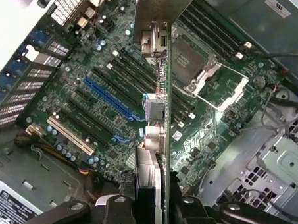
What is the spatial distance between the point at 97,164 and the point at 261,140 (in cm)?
27.3

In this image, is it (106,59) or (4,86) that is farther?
(106,59)

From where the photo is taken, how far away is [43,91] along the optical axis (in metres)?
0.391

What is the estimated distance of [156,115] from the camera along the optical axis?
138 millimetres

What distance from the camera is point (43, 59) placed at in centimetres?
30.8

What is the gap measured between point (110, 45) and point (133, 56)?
1.48 inches

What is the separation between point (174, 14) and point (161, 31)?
0.49 inches

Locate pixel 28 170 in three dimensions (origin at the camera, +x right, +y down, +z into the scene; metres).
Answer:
(-0.149, 0.072, 0.310)

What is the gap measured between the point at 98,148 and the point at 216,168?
0.199 m

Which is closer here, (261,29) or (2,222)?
(2,222)

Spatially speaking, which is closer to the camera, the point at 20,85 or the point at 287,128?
the point at 20,85

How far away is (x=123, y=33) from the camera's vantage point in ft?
1.280

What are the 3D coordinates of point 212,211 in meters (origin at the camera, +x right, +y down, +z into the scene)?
(0.027, 0.042, 0.111)

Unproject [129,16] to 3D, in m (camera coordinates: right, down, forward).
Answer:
(-0.029, -0.145, 0.388)

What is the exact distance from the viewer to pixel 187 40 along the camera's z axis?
1.306ft

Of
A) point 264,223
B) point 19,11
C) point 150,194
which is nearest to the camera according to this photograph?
point 264,223

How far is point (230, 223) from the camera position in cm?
10.0

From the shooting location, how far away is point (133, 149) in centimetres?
41.0

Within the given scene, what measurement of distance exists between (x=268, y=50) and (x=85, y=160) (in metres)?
0.327

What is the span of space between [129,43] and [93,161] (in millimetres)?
190

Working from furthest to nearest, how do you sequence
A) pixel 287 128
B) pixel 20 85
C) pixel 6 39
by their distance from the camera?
pixel 287 128 → pixel 20 85 → pixel 6 39

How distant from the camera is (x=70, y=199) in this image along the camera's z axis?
1.052 feet

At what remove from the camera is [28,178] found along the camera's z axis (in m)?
0.296
